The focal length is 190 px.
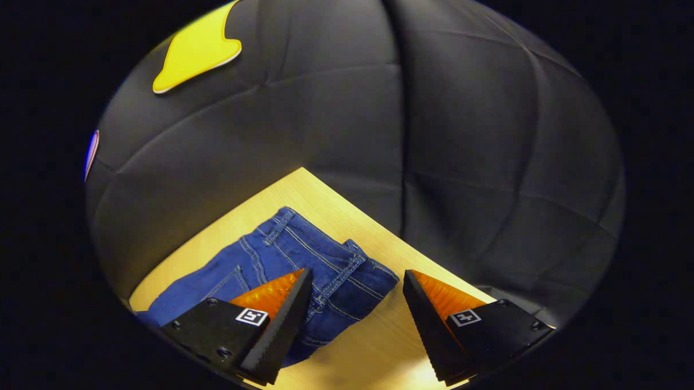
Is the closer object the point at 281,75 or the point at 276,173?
the point at 281,75

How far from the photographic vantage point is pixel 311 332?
0.389 ft

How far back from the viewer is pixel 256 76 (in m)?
0.175

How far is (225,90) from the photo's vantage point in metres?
0.162

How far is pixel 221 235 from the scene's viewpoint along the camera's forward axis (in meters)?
0.235

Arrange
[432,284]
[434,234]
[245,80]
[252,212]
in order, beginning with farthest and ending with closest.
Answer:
1. [434,234]
2. [252,212]
3. [245,80]
4. [432,284]

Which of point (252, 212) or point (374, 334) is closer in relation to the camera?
point (374, 334)

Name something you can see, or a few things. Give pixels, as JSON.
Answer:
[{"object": "waist", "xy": [335, 265]}, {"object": "table", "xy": [376, 353]}]

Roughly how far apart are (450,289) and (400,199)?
0.341 meters

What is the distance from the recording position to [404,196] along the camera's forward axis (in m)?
0.425

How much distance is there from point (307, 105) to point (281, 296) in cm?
27.3

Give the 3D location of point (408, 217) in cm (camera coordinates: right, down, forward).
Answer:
(14.9, 6.1, 41.8)

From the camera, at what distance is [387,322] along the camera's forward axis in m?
0.126

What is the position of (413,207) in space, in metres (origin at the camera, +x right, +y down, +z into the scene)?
(0.160, 0.033, 0.417)

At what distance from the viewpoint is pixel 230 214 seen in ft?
0.866

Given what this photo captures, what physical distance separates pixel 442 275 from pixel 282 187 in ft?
0.898

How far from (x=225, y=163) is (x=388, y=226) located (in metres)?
0.368

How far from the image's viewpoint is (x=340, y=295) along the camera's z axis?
5.68 inches
